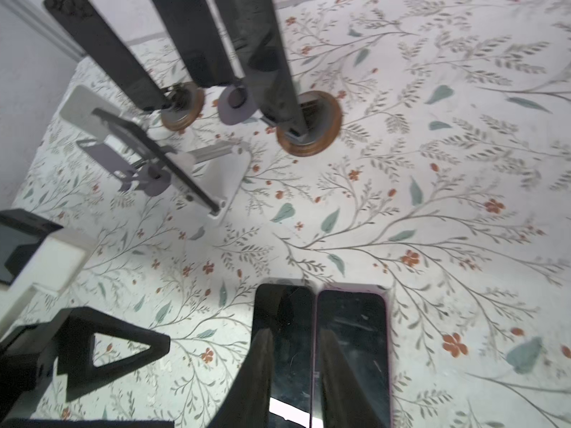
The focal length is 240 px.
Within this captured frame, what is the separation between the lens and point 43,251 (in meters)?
0.139

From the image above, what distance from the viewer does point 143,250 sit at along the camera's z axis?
1.227ft

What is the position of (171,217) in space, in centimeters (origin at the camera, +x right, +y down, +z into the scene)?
(-17.2, 0.5, 37.2)

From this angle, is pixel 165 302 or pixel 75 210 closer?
pixel 165 302

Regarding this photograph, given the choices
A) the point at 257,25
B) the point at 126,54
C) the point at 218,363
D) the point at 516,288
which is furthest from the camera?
the point at 126,54

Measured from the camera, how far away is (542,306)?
0.192 meters

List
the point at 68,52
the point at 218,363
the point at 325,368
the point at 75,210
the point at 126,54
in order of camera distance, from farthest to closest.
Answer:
the point at 68,52 > the point at 75,210 > the point at 126,54 > the point at 218,363 > the point at 325,368

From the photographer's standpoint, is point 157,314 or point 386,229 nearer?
point 386,229

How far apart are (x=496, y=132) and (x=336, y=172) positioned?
0.554ft

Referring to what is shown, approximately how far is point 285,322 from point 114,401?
254mm

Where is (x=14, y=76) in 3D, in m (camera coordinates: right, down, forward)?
(-0.649, -0.311, 0.596)

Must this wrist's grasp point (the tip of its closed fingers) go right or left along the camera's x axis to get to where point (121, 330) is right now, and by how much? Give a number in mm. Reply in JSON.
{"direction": "left", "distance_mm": 142}

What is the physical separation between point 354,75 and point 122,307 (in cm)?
45.0

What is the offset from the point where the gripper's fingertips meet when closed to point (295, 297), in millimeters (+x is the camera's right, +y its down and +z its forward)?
(8, 36, 165)

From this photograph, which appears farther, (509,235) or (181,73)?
(181,73)

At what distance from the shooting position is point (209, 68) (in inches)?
12.43

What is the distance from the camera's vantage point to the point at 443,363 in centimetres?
20.6

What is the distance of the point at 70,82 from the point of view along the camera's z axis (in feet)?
2.056

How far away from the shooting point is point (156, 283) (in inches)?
13.67

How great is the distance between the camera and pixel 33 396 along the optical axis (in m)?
0.164

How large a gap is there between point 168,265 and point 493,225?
38.8 centimetres

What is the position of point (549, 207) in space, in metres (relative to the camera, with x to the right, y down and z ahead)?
(0.239, -0.006, 0.206)

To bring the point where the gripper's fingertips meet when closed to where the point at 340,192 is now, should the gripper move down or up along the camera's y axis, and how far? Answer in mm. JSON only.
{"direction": "up", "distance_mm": 72}

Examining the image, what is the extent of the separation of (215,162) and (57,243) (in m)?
0.234

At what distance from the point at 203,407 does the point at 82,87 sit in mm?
466

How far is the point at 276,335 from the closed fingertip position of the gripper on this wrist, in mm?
178

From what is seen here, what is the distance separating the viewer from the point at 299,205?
0.298 metres
